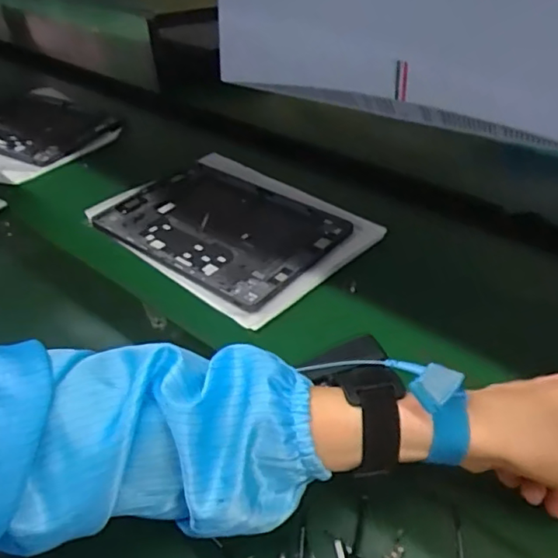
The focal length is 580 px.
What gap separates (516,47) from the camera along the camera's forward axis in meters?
0.577

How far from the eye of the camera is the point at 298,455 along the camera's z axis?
0.327 m

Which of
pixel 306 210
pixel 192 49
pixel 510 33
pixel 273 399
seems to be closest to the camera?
pixel 273 399

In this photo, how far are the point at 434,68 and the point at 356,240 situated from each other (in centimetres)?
20.1

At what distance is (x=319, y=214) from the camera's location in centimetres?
64.9

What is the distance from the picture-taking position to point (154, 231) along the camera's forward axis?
0.645 m

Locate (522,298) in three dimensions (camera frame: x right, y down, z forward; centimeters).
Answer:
(23.8, 1.9, 57.0)

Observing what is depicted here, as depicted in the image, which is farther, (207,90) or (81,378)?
(207,90)

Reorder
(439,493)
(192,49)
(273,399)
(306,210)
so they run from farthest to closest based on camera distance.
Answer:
(192,49)
(306,210)
(439,493)
(273,399)

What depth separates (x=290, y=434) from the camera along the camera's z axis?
323mm

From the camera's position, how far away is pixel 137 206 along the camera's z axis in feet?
2.247

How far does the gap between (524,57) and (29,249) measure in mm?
552

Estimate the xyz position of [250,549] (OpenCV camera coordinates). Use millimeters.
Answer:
(-18, 168, 362)

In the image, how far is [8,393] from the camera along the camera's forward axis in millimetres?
298

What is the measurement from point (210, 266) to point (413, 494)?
303 millimetres

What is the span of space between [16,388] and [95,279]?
0.955ft

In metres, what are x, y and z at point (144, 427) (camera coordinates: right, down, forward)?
(-0.073, 0.080, 0.316)

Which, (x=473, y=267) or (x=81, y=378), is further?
(x=473, y=267)

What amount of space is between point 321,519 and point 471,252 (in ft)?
1.138

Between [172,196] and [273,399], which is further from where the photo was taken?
[172,196]

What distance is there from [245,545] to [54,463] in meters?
0.131

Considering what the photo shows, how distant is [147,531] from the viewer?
1.227ft

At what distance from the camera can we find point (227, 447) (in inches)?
12.73
